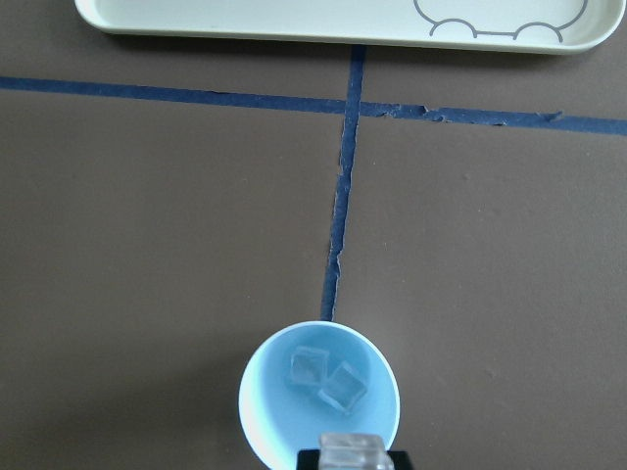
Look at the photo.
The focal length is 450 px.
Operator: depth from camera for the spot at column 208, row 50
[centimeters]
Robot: 32.8 centimeters
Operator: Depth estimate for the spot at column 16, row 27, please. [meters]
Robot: 0.351 meters
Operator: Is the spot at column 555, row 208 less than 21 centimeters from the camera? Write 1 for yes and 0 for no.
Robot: 0
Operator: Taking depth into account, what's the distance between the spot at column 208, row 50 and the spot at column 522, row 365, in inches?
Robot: 11.9 inches
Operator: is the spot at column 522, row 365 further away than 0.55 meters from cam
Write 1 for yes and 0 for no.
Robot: 0
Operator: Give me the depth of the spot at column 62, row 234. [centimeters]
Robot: 33.0 centimeters
